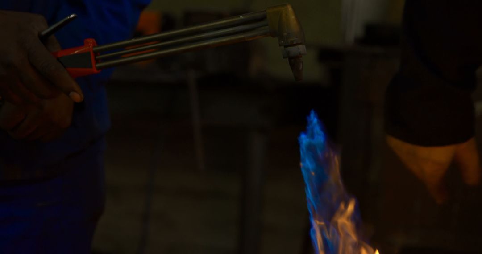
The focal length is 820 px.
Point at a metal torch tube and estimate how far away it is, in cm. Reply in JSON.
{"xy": [185, 30], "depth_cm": 110.9}
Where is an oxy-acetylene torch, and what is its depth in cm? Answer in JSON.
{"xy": [189, 42], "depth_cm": 112.8}
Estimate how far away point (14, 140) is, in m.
1.37
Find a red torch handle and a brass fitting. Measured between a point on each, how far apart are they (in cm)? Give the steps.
Red torch handle: pixel (79, 59), depth ≈ 120.2 cm
Brass fitting: pixel (288, 35), depth ≈ 108.5 cm
Offset in the image plane ≈ 30.1 cm
Depth offset = 120.2 − 108.5 = 11.7 cm
Total distance = √(offset in the image plane² + depth offset²) = √(30.1² + 11.7²) = 32.3 cm
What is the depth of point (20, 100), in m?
1.24
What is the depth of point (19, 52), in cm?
119.2
